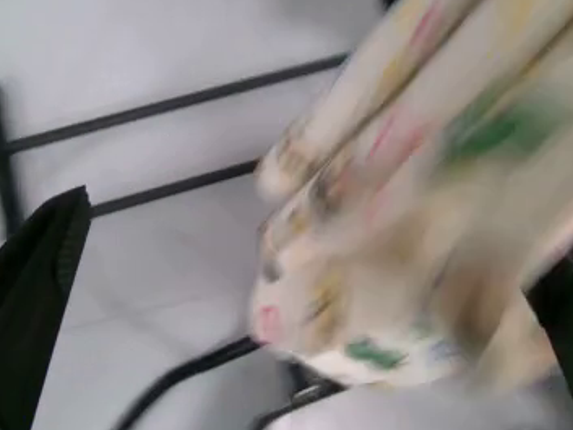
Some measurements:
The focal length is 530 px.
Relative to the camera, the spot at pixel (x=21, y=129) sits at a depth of 83.0 cm.
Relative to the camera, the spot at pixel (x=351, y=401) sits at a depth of 51.0 cm.
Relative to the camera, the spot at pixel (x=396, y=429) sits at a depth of 50.9 cm.
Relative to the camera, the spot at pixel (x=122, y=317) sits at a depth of 75.2 cm.
